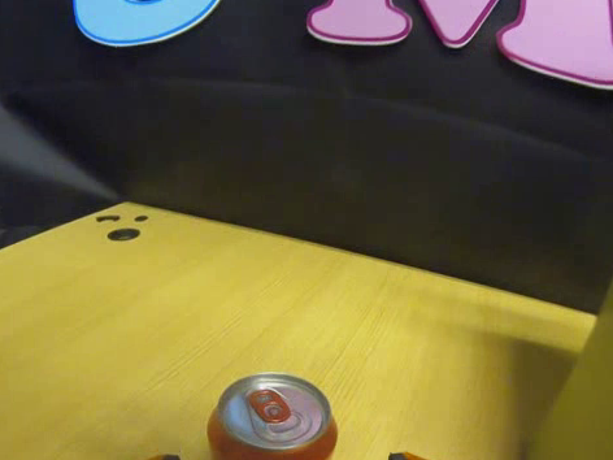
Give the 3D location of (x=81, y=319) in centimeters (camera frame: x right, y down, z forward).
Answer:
(-24.8, 10.4, 40.2)

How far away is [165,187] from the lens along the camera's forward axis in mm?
746

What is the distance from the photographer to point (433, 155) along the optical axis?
1.614ft

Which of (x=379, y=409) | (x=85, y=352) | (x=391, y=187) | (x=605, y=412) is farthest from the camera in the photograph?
(x=391, y=187)

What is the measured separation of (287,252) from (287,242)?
0.048m

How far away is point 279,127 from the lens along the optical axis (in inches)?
22.17

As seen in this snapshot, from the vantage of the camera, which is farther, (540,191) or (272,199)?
(272,199)

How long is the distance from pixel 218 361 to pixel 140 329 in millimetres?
102

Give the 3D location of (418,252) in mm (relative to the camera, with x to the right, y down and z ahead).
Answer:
(160, 34, 581)

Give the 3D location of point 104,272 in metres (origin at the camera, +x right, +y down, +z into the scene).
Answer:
(-0.276, 0.059, 0.524)

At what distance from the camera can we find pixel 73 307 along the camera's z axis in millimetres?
424

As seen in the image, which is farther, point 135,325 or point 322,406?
point 135,325

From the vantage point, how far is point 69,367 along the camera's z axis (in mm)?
320

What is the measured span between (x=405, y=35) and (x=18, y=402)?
1.856ft

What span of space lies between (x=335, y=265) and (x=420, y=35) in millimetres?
372

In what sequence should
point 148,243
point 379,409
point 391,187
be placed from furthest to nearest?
point 148,243 > point 391,187 > point 379,409

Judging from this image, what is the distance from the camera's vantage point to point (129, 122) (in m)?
0.661

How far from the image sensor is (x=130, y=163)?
2.385 ft

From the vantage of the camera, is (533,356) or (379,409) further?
(533,356)

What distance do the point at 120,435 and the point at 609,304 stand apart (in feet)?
1.152

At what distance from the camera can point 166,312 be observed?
437 mm

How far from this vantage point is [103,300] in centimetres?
44.7

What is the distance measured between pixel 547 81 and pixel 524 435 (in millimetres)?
403
